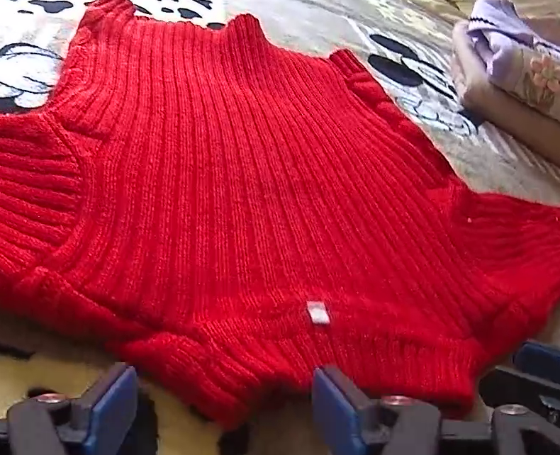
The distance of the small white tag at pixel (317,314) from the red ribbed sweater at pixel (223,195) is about 8.6cm.
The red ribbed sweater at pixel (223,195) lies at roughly 28.1cm from the camera.
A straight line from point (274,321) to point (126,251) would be 7.1cm long.
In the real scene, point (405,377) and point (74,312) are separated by 14.4cm, point to point.
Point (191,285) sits 22.5cm from the camera.
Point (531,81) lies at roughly 52.6cm from the camera.
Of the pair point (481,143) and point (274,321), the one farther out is point (481,143).
